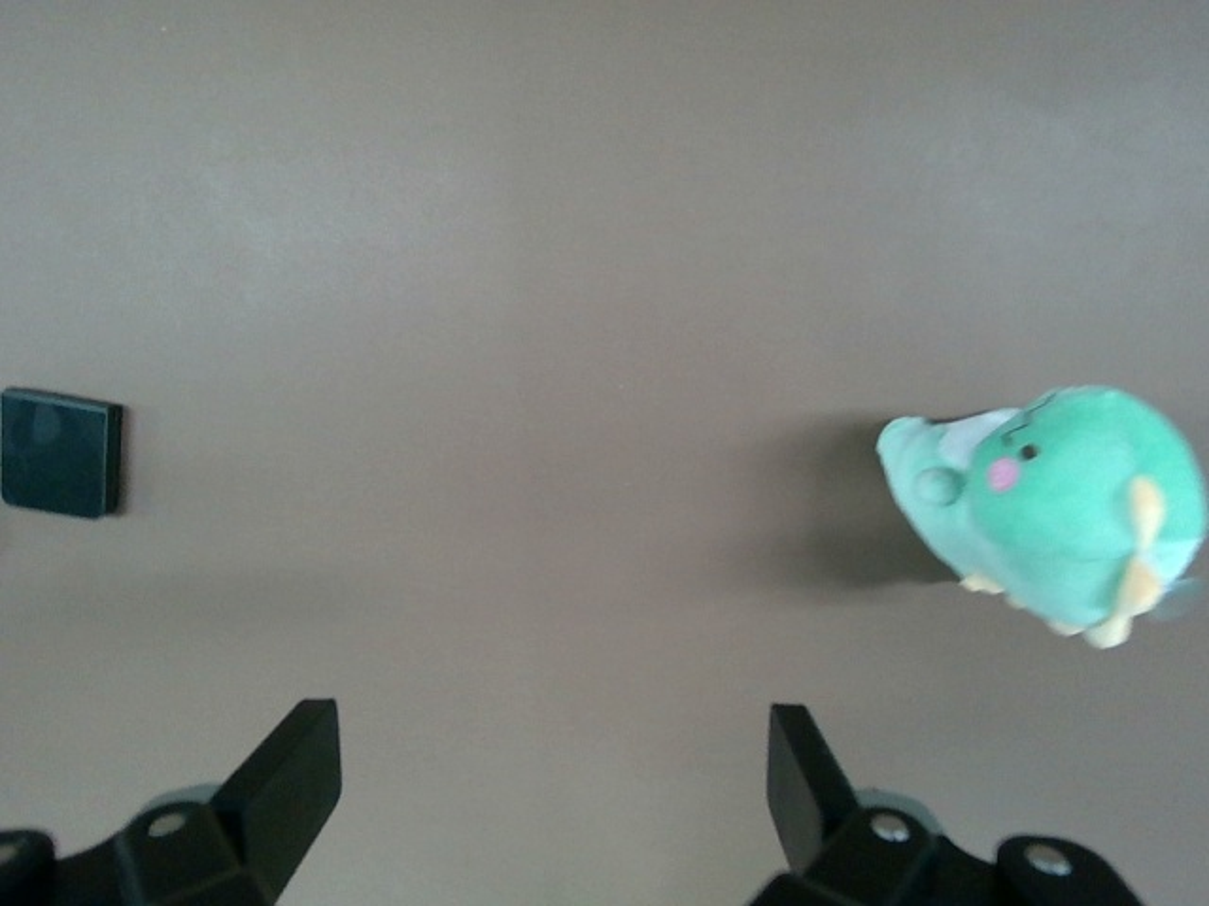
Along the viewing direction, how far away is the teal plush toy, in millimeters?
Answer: 347
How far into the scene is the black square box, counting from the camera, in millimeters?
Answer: 505
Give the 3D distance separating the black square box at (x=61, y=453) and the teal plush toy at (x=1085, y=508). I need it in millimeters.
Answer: 631
